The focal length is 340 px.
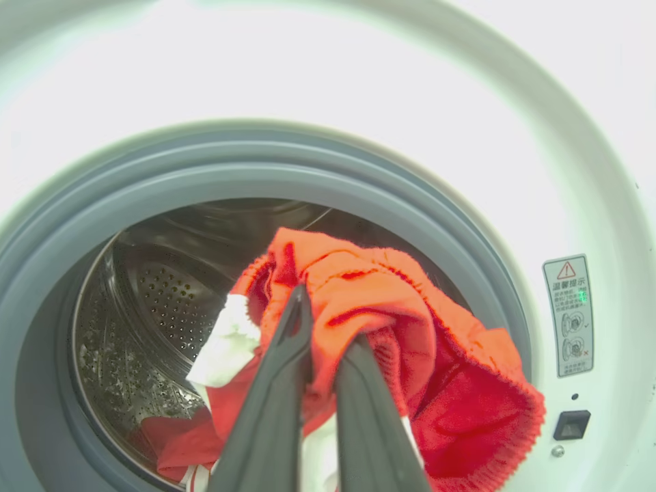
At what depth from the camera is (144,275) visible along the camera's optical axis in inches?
20.73

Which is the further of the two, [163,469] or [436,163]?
[163,469]

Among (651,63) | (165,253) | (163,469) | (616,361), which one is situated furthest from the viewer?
(165,253)

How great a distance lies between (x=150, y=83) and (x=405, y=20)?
0.112 meters

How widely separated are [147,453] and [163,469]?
0.023 meters

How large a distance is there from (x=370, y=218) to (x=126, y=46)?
13.0cm

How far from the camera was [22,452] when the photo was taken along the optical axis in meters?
0.173

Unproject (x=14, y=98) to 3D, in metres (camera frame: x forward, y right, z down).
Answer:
(0.136, -0.135, -0.064)

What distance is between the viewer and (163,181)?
0.489 feet

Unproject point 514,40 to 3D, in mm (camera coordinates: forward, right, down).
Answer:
(139, 77, -85)

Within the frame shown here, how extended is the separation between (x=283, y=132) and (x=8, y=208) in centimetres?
13.1

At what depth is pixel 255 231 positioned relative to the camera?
486mm

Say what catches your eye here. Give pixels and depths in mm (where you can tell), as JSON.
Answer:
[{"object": "white panel", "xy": [228, 344]}, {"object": "steel drum", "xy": [152, 307], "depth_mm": 535}]

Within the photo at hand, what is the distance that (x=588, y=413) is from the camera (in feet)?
0.699

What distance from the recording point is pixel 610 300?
0.192 metres

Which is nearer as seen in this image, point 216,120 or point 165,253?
point 216,120

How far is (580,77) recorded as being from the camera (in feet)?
0.470

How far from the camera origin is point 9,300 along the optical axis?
0.493 ft
